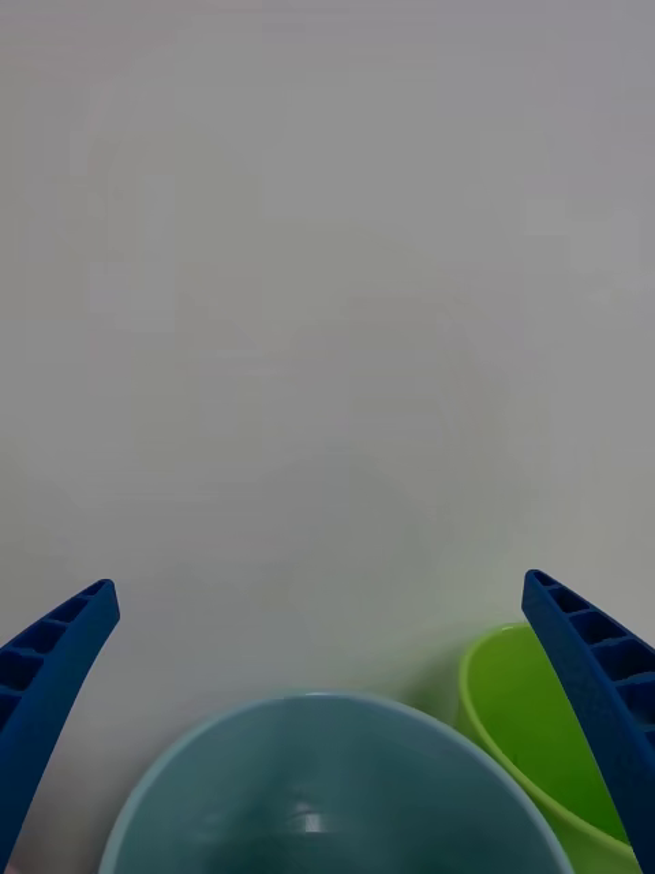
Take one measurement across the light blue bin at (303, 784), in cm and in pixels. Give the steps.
Actual size ≈ 15.7 cm
Edge pixels: (138, 783), (515, 783)
Size in the image = 515 - 138 = 377 px
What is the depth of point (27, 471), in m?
0.219
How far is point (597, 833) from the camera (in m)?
0.212
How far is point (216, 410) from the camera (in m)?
0.242
